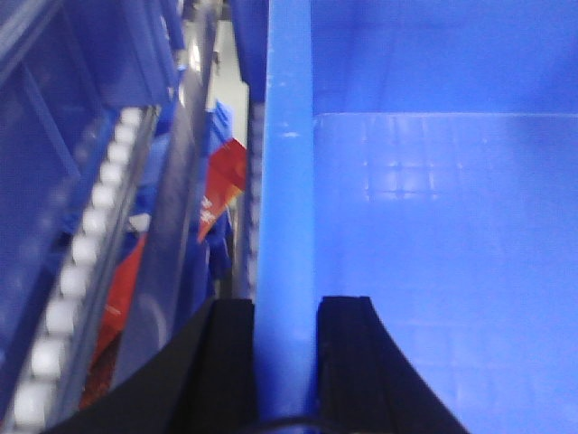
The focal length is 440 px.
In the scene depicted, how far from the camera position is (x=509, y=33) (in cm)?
27.4

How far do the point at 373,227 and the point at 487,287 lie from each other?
7.7 cm

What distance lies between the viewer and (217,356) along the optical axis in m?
0.091

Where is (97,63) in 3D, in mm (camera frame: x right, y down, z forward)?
(-204, -149, 500)

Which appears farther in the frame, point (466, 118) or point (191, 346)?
point (466, 118)

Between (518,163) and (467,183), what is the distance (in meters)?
0.040

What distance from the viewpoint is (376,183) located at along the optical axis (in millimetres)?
310

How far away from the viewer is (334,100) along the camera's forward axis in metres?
0.327

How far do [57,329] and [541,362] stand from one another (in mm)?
357

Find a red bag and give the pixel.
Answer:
[226,177]

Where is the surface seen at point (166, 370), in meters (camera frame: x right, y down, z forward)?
(-0.021, 0.031, 0.081)

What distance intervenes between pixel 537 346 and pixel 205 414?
24.8 cm

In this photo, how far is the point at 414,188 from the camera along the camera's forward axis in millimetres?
308

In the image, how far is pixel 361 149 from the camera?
32.2cm

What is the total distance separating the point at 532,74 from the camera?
0.299 m

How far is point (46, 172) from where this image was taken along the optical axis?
1.356ft

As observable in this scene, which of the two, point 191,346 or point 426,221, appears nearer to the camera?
point 191,346

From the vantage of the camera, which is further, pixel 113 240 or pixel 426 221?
pixel 113 240
